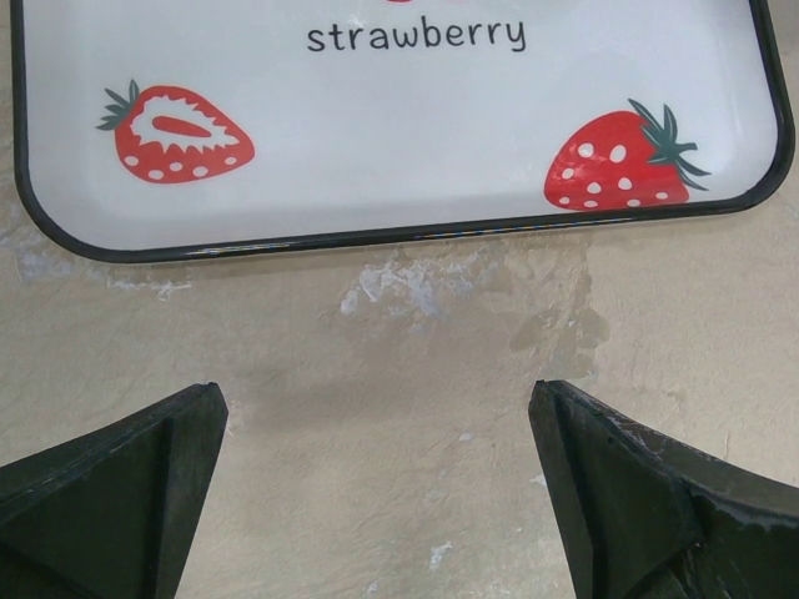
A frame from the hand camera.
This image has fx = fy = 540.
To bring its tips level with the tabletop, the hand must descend four inches.
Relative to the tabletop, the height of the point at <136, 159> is zero inches.
